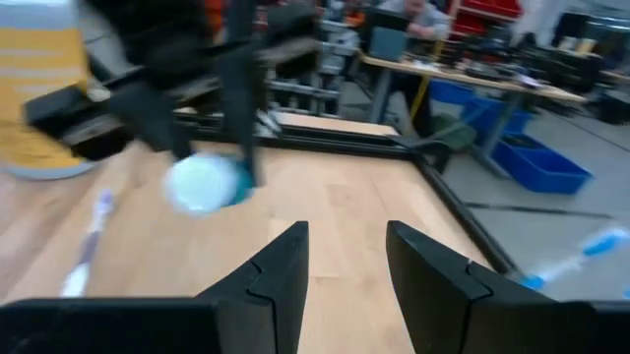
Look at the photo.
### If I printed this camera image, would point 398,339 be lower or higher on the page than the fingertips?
lower

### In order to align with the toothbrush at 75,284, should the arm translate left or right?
left

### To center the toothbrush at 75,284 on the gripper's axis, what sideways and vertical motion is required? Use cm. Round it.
left by 24 centimeters / down by 14 centimeters

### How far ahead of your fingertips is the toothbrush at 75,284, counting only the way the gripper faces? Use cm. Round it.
14 centimeters

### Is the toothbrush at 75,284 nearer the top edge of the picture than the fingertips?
no

